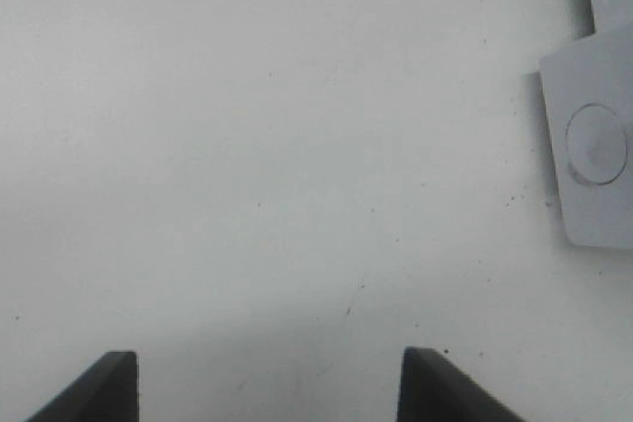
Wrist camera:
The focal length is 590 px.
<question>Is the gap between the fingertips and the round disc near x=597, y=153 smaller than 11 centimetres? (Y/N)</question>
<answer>N.</answer>
